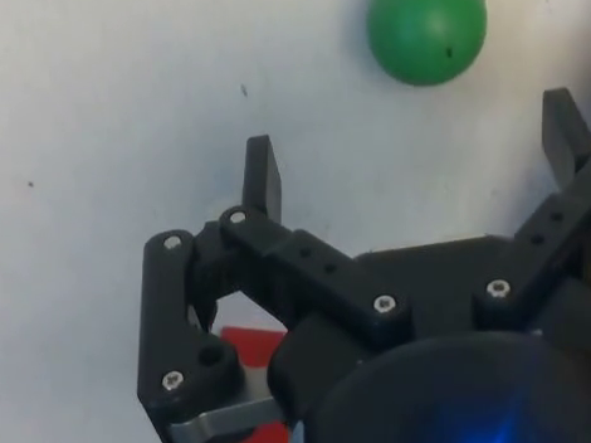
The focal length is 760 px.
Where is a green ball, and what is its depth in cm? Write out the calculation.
Position in the image: (426, 24)
Opposite edges: (367, 22), (486, 22)
Apparent size = 486 - 367 = 119 px
Actual size ≈ 4.1 cm
Distance from the camera = focal length × actual size / apparent size = 760 × 4.1 / 119 = 26.2 cm
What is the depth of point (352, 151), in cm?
34.2
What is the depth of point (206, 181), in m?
0.354
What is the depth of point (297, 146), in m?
0.341
